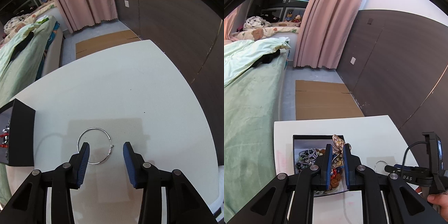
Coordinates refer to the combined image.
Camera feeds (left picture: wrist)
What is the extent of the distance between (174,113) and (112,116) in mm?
92

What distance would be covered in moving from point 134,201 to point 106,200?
0.123 ft

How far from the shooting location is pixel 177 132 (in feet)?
0.412

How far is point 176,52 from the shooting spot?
49.0 cm

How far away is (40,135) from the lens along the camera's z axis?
0.518 ft

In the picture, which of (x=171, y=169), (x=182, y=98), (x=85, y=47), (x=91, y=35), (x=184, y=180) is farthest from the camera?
(x=91, y=35)

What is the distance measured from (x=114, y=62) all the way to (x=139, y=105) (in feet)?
0.331

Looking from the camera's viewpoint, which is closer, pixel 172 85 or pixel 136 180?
pixel 136 180

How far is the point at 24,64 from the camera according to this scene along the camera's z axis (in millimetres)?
331

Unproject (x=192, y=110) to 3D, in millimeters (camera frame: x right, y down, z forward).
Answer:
(127, -5, 130)

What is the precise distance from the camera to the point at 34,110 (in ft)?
0.581

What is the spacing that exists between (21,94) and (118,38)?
3.491 ft

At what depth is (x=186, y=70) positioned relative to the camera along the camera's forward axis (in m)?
0.474

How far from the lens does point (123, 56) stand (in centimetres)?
19.2

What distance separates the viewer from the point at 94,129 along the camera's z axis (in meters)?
0.148

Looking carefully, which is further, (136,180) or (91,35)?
(91,35)

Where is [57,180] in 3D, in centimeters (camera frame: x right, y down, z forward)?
(-3.7, 4.6, 5.4)
